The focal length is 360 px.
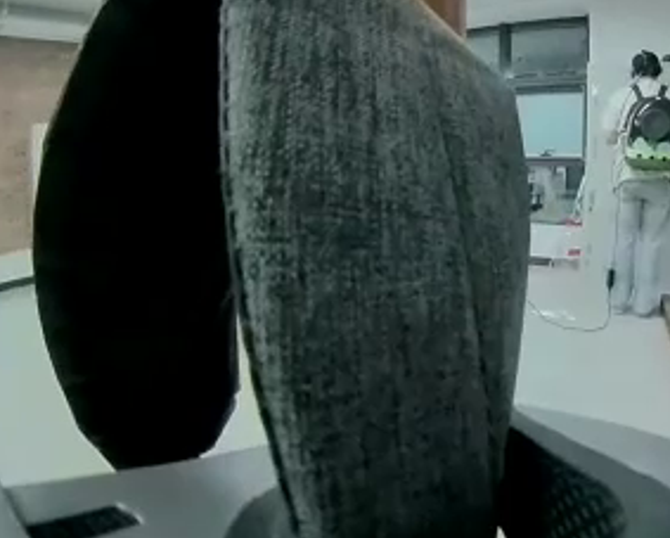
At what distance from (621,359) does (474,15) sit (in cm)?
352.2

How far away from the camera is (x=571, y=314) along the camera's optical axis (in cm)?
203.0

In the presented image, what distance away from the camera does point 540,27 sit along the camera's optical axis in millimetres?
2740

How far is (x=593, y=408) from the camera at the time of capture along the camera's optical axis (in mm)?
1179

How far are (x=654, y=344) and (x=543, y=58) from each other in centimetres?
302.6

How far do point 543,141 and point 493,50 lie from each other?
118.3cm

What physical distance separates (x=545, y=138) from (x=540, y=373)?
266.2 cm

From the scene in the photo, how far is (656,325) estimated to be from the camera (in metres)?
1.603

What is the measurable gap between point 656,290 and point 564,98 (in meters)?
2.235

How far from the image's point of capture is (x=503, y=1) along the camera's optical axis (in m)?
2.620

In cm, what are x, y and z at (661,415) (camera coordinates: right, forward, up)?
(123.6, 99.1, -65.2)

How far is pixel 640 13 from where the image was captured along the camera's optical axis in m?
1.839

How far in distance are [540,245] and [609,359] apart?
1.966 metres

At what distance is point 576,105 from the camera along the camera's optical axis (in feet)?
8.904

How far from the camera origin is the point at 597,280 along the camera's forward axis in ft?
7.825

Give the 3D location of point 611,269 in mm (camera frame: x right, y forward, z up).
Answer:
(1758, 1838, -41)

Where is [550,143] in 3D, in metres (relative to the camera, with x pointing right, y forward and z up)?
(2.132, 3.008, 1.283)

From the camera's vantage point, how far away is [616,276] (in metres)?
1.816
